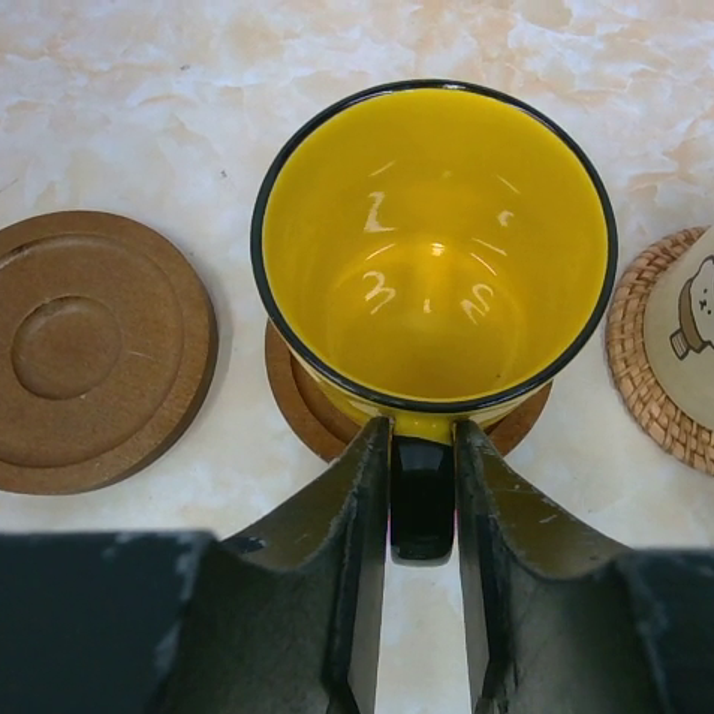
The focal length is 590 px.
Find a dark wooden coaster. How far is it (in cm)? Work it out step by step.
Location: (77, 343)
Edges: (74, 211), (74, 491)
Span in pixels = 491 - 211 = 280 px
True span ≈ 10.8 cm
Distance = focal length · true span / span in pixels = 590 · 10.8 / 280 = 22.8 cm
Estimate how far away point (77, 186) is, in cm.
24.2
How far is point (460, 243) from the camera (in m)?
0.19
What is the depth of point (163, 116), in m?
0.25
